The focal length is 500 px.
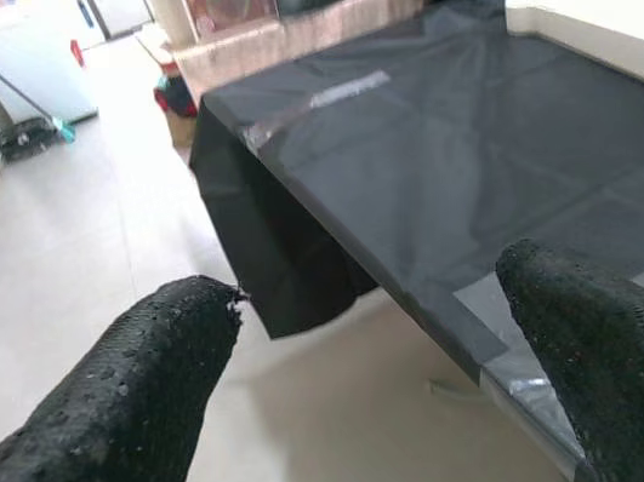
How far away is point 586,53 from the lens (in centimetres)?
47.4

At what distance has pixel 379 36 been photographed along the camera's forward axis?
727 millimetres

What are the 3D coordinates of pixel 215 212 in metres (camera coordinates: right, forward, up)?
(-0.158, 0.751, 0.041)

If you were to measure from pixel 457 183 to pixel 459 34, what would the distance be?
36.6 cm

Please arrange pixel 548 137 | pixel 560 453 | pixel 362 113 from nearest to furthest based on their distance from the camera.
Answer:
pixel 560 453 → pixel 548 137 → pixel 362 113

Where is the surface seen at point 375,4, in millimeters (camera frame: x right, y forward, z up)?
(114, 1038, 500)

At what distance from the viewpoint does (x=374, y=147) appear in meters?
0.43

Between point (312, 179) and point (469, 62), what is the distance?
0.26 m

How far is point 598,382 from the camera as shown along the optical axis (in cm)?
7.1

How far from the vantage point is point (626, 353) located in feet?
0.21

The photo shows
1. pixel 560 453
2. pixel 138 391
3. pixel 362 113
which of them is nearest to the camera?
pixel 138 391

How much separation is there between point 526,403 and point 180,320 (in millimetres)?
179

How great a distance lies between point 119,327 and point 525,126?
1.289 ft

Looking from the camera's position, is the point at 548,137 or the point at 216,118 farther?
the point at 216,118

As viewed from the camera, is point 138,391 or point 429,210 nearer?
point 138,391

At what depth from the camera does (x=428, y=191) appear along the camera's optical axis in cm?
35.7

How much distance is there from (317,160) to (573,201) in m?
0.22

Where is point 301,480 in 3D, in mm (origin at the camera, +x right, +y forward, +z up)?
(-36, 886, -432)

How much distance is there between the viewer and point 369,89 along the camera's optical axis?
21.79 inches

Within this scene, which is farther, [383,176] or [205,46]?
[205,46]

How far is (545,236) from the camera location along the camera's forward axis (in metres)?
0.29

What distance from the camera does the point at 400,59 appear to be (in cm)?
61.1

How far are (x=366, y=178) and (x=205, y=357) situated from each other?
0.32 m
